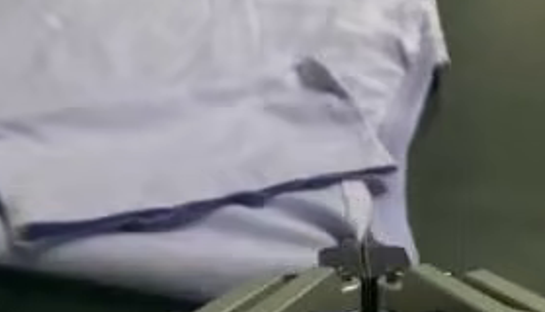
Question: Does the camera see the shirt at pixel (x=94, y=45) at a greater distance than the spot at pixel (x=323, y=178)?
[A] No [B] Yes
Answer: B

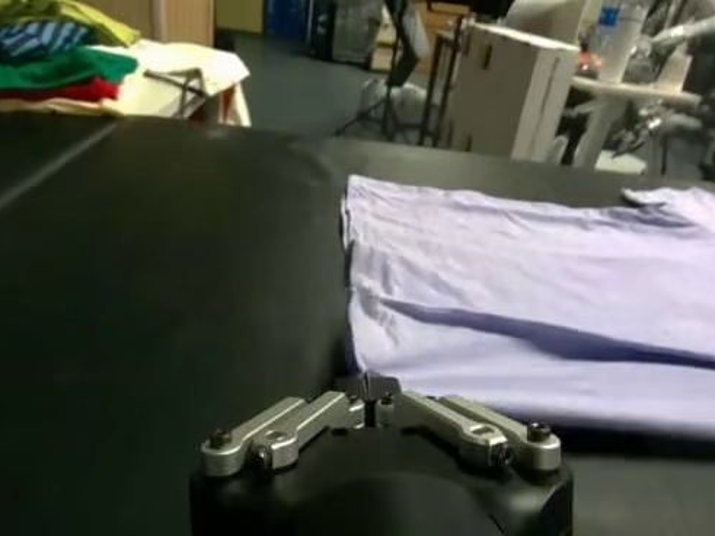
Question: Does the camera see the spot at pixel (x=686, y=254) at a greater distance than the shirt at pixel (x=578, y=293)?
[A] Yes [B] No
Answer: A

